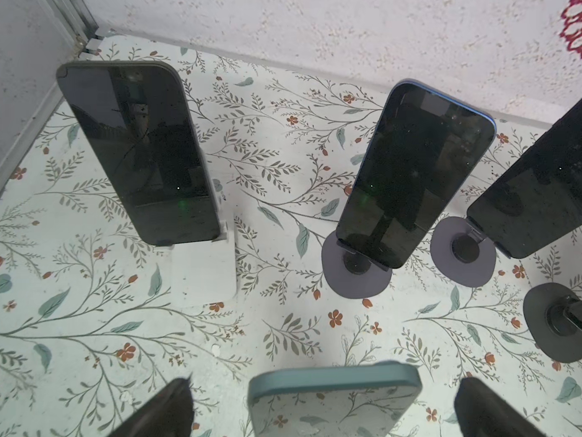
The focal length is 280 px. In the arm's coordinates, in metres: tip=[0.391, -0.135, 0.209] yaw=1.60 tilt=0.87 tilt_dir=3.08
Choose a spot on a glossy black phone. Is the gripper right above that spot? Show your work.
Glossy black phone: pixel (126, 101)
Going straight down, the gripper lands at: (312, 369)
Gap right in the picture ≈ -0.131 m
Gap up in the picture ≈ 0.158 m
Picture right, in the arm's axes = (cos(yaw), sin(yaw)) = (cos(1.60), sin(1.60)) = (-0.029, 1.000)
Picture up, in the arm's axes = (-sin(yaw), cos(yaw)) = (-1.000, -0.029)
Move = gap right × picture right + gap up × picture up = -0.131 × (-0.029, 1.000) + 0.158 × (-1.000, -0.029) = (-0.154, -0.136) m
Target = tip + move = (0.391, -0.135) + (-0.154, -0.136) = (0.237, -0.271) m
Length of the move = √((-0.154)² + (-0.136)²) = 0.205 m
Lined up (within 0.02 m)? 0.205 ≥ 0.02, so no
